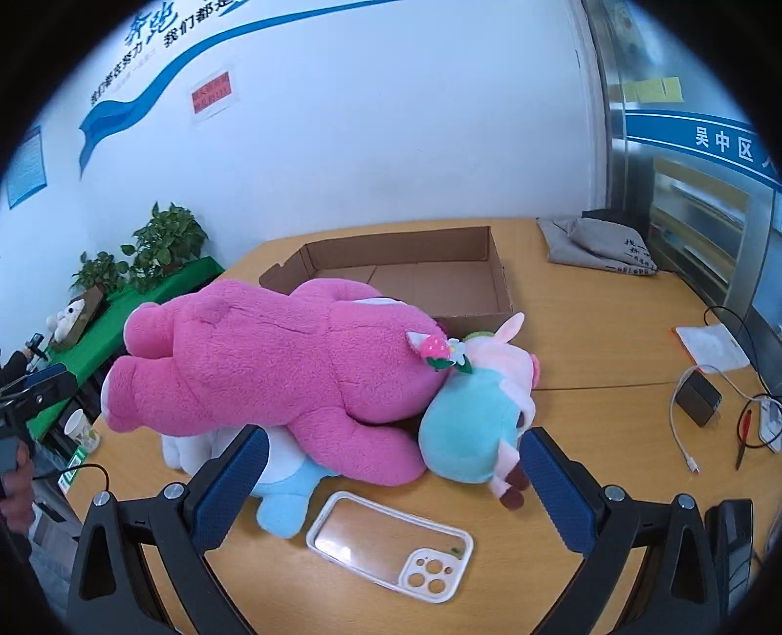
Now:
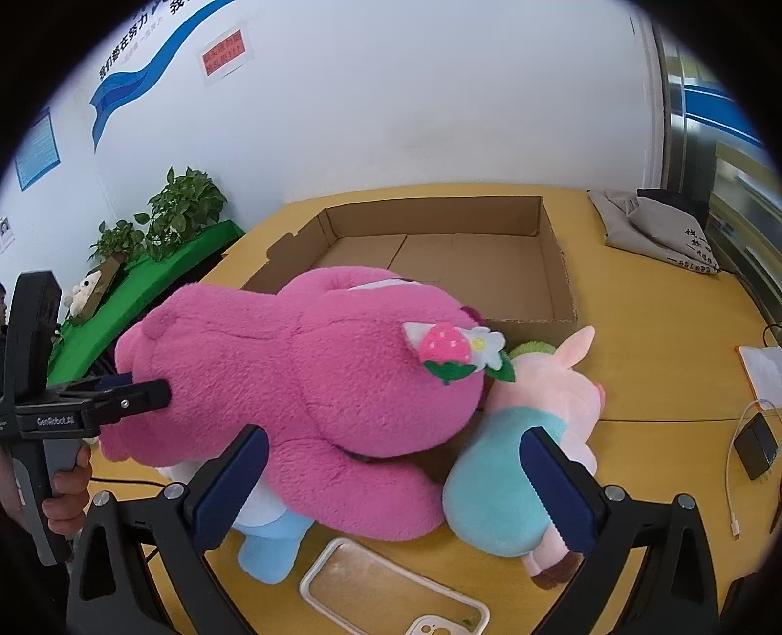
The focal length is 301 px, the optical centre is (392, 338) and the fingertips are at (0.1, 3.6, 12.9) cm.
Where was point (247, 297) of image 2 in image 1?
[283, 299]
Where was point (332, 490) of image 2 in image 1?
[350, 443]
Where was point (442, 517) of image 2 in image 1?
[422, 461]
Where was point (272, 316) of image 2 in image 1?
[307, 316]
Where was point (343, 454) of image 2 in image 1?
[353, 419]
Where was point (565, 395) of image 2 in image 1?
[502, 358]
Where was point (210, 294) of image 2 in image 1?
[254, 292]
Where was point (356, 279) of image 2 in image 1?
[351, 291]
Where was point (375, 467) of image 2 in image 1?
[375, 428]
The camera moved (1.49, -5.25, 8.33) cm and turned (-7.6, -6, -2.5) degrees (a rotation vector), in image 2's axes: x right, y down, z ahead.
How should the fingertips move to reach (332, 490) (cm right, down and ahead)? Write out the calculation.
Same point in image 1: (350, 443)
Lens distortion: too large to triangulate
Depth ≈ 16.5 cm
Right of the camera ≈ -3.7 cm
Down from the camera ≈ 9.3 cm
From the fingertips = (right, down, depth) - fingertips = (-3.7, 9.3, 16.5) - (0.1, 3.6, 12.9) = (-3.8, 5.7, 3.6) cm
If I closed now, would that point be between the fingertips? no
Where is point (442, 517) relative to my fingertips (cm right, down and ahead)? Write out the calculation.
Same point in image 1: (422, 461)
Lens distortion: too large to triangulate
Depth ≈ 19.7 cm
Right of the camera ≈ 3.7 cm
Down from the camera ≈ 13.5 cm
From the fingertips = (right, down, depth) - fingertips = (3.7, 13.5, 19.7) - (0.1, 3.6, 12.9) = (3.6, 9.9, 6.8) cm
If I closed now, would that point be between the fingertips? no
